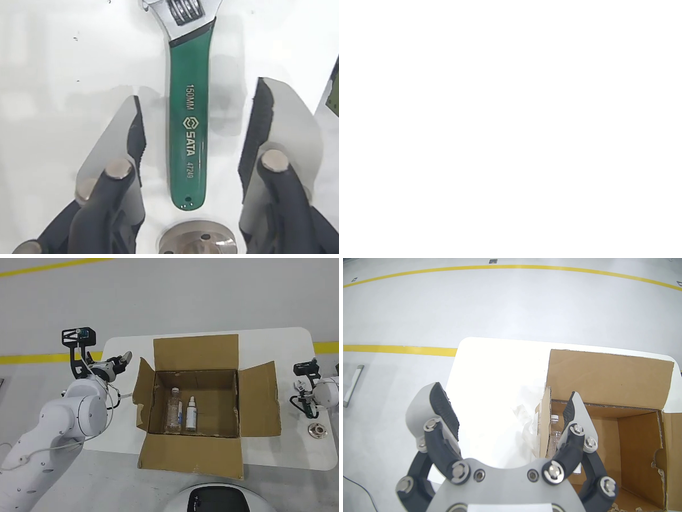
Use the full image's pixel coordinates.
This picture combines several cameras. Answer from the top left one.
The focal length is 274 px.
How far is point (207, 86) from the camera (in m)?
0.123
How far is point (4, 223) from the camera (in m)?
0.171
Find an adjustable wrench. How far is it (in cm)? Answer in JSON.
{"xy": [186, 0], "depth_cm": 10.5}
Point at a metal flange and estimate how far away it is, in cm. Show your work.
Position in the image: (196, 250)
Endpoints: (158, 251), (237, 251)
Size in pixels = 237 - 158 = 79 px
True size ≈ 5.4 cm
Distance = focal length · true size / size in pixels = 274 · 5.4 / 79 = 18.7 cm
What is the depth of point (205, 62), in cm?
11.8
